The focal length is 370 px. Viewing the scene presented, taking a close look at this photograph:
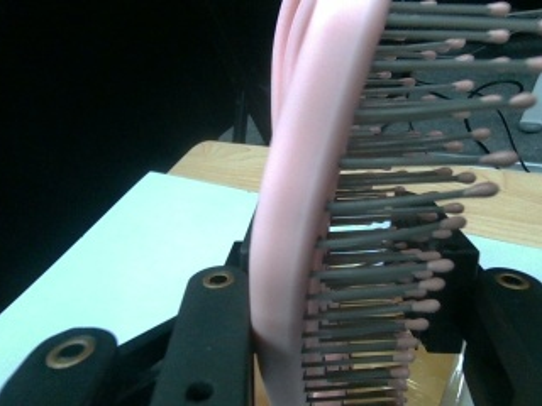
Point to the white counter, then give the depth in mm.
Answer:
(143, 246), 426 mm

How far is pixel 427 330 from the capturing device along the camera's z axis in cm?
7.5

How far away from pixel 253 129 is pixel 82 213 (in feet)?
2.393

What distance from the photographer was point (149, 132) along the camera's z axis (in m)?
1.178

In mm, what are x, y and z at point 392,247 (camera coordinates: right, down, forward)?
(24, 9, 70)

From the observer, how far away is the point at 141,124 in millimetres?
1154

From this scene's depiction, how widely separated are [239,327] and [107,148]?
1144 mm

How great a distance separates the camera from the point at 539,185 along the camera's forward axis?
0.964 feet

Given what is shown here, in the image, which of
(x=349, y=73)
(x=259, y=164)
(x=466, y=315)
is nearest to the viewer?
(x=349, y=73)

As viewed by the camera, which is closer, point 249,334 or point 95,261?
point 249,334

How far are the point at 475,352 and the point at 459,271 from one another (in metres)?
0.016

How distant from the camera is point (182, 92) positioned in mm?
1224

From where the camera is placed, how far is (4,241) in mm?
973

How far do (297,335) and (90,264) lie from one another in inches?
17.05

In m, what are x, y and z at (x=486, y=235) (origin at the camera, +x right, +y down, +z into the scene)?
(0.169, 0.026, 0.273)

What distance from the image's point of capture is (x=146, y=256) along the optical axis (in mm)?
411

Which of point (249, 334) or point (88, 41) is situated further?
point (88, 41)

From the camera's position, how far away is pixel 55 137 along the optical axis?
3.272 feet

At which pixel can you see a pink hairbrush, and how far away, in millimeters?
(304,210), 56 millimeters
